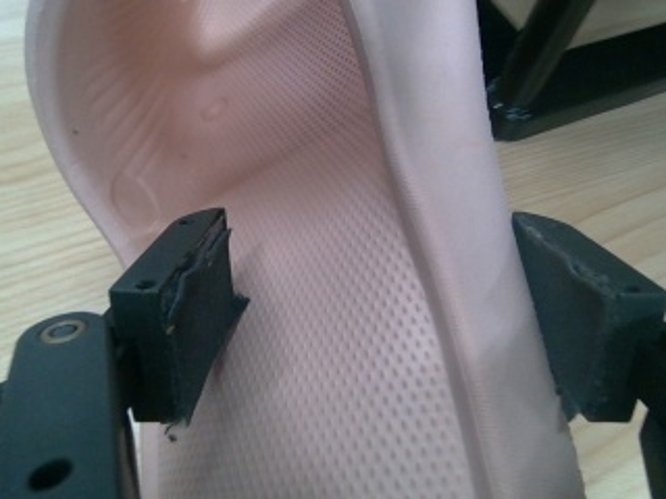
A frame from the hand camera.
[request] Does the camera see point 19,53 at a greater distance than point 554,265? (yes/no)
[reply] yes
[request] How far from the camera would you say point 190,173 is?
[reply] 0.142m
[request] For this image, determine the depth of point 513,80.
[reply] 0.164m
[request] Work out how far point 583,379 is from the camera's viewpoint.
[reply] 0.075m
